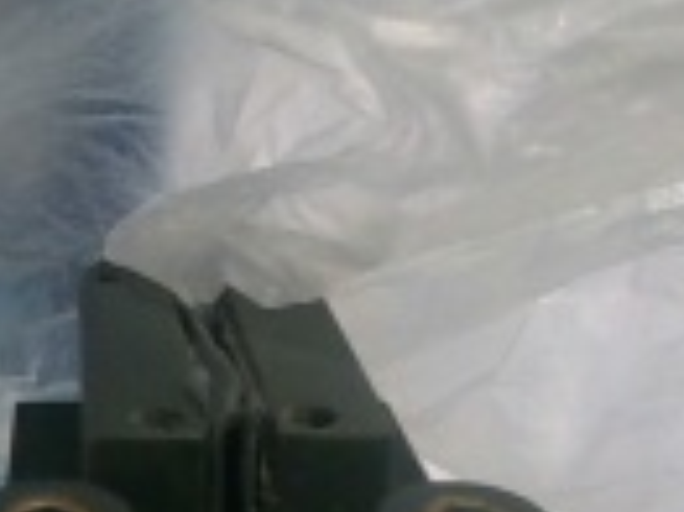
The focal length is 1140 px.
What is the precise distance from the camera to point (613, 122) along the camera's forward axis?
0.125 meters

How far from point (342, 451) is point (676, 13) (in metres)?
0.068

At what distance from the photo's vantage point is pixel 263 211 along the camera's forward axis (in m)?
0.111

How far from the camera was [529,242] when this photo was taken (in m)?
0.128

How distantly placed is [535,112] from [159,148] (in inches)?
1.50

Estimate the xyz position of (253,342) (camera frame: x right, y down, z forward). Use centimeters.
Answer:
(-0.7, 0.7, 9.3)

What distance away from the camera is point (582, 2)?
0.410 feet

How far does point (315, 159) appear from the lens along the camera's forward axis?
0.113 meters

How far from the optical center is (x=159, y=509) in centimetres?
7.8

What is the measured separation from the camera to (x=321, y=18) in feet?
0.388

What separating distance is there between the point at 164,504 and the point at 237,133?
0.172 ft

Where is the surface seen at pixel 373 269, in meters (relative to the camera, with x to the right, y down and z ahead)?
(0.003, 0.001, 0.119)

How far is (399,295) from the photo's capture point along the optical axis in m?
0.124

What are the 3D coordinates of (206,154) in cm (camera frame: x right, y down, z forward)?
(-1.5, -1.1, 12.1)

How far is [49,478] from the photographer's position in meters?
0.081
